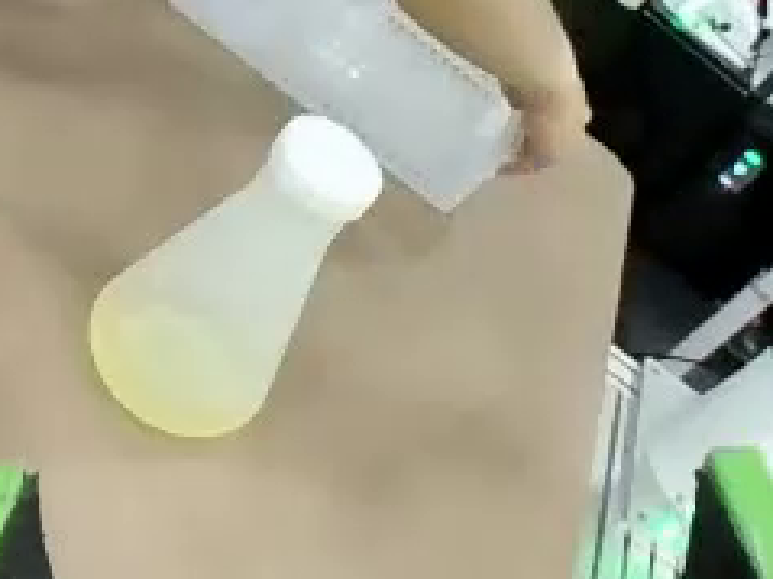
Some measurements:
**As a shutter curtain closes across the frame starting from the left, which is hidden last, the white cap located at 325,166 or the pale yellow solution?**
the white cap

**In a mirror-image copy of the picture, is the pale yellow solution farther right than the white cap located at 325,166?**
yes

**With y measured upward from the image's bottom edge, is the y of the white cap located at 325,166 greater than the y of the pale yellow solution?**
yes

